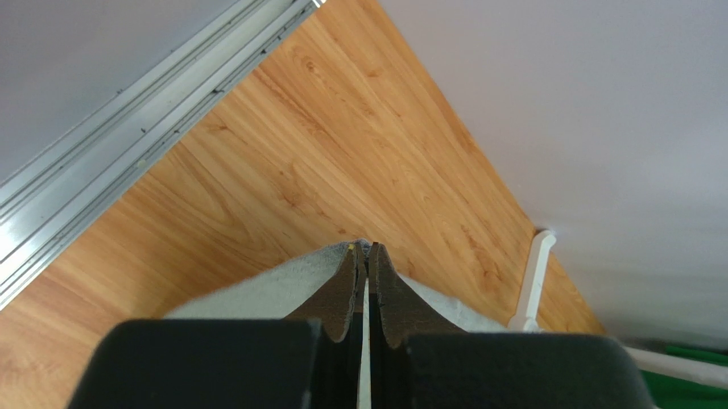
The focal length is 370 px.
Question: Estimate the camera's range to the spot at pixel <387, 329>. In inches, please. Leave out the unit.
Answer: 2.8

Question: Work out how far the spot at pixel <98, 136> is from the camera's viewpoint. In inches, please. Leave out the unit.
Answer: 10.9

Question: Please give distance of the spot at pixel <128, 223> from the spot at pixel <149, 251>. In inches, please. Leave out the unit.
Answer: 1.0

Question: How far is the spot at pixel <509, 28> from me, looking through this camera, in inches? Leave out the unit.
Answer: 16.4

